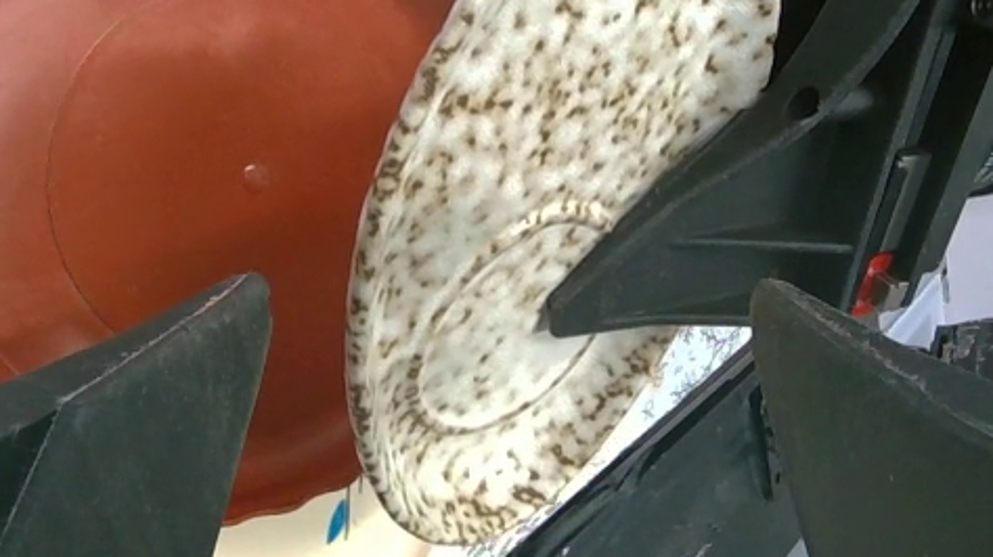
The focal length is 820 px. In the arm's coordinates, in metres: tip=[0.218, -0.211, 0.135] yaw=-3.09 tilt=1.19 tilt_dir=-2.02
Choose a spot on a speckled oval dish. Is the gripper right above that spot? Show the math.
Speckled oval dish: at (608, 38)
Going straight down, the gripper lands at: (407, 293)
Error right in the picture ≈ 0.024 m
Error up in the picture ≈ 0.051 m
Picture right, in the arm's axes = (cos(yaw), sin(yaw)) = (cos(-3.09), sin(-3.09)) = (-0.999, -0.052)
Picture up, in the arm's axes = (-sin(yaw), cos(yaw)) = (0.052, -0.999)
Move = error right × picture right + error up × picture up = 0.024 × (-0.999, -0.052) + 0.051 × (0.052, -0.999) = (-0.021, -0.052) m
Target = tip + move = (0.218, -0.211) + (-0.021, -0.052) = (0.197, -0.263) m
Length of the move = √((-0.021)² + (-0.052)²) = 0.056 m
Lined up (within 0.02 m)? 0.056 ≥ 0.02, so no
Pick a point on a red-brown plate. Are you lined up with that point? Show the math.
Red-brown plate: at (162, 65)
Going straight down, the gripper lands at: (407, 293)
Error right in the picture ≈ -0.017 m
Error up in the picture ≈ 0.055 m
Picture right, in the arm's axes = (cos(yaw), sin(yaw)) = (cos(-3.09), sin(-3.09)) = (-0.999, -0.052)
Picture up, in the arm's axes = (-sin(yaw), cos(yaw)) = (0.052, -0.999)
Move = error right × picture right + error up × picture up = -0.017 × (-0.999, -0.052) + 0.055 × (0.052, -0.999) = (0.020, -0.054) m
Target = tip + move = (0.218, -0.211) + (0.020, -0.054) = (0.238, -0.265) m
Length of the move = √(0.020² + (-0.054)²) = 0.058 m
Lined up (within 0.02 m)? 0.058 ≥ 0.02, so no
